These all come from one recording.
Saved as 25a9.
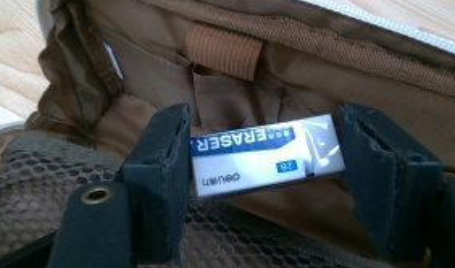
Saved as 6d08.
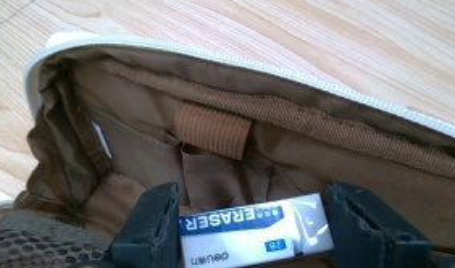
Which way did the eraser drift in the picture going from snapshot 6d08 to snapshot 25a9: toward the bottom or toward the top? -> toward the top
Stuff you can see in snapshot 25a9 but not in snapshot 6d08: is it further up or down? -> down
